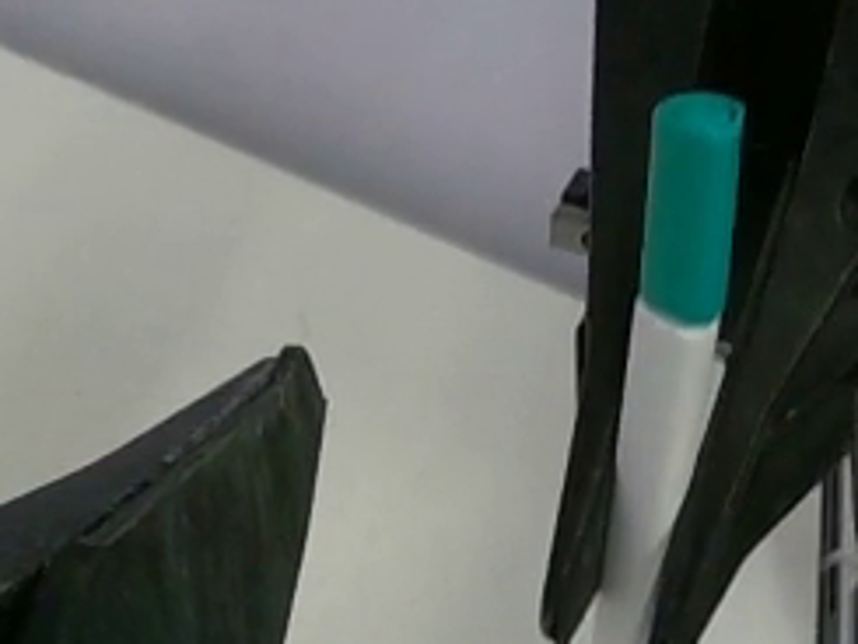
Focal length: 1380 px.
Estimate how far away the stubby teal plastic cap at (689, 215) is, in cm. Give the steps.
Physical size ≈ 3.2 cm
Opposite edges: (680, 323), (701, 93)
Size in pixels = sqrt((701 - 680)^2 + (323 - 93)^2) = 231 px
Distance = focal length * physical size / size in pixels = 1380 * 3.2 / 231 = 19.1 cm
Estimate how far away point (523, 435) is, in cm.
80.0
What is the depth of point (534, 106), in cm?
88.8
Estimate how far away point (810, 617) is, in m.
0.792
